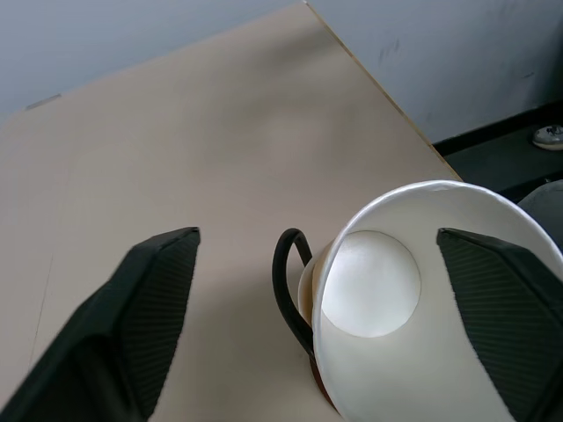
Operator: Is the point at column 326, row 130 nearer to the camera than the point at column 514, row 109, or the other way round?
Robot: The point at column 326, row 130 is closest.
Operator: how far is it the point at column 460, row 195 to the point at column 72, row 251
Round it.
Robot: About 37cm apart.
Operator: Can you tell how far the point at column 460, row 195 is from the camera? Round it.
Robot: Somewhere near 12cm.
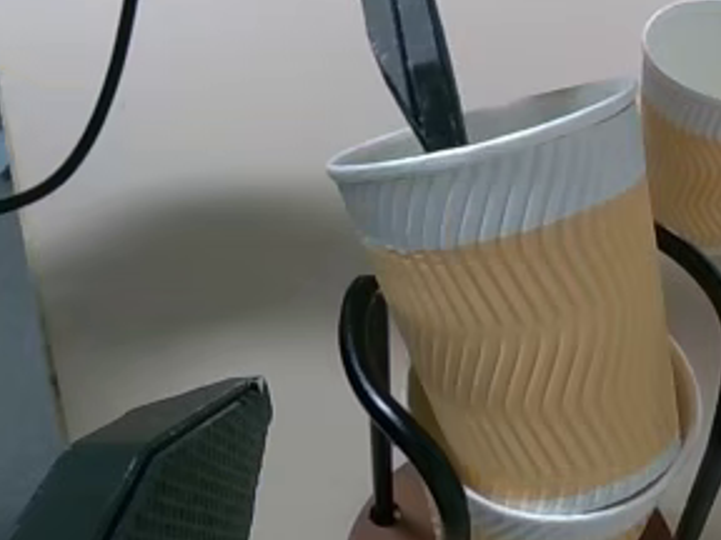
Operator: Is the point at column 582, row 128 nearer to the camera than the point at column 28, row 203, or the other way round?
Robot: The point at column 582, row 128 is closest.
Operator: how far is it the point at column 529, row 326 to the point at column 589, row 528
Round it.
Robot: About 6cm apart.
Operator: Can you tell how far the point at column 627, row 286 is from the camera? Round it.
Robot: Somewhere near 19cm.
